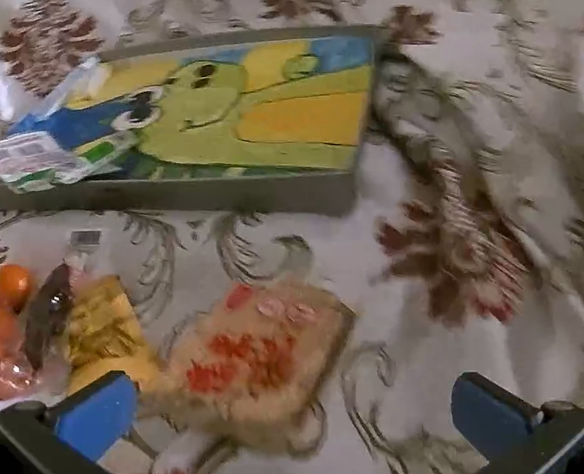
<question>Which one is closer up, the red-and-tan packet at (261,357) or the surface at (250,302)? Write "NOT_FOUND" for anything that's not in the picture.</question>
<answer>It's the red-and-tan packet at (261,357).</answer>
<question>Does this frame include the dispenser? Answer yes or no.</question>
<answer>no</answer>
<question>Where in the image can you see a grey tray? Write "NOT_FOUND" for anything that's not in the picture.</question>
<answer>(180,193)</answer>
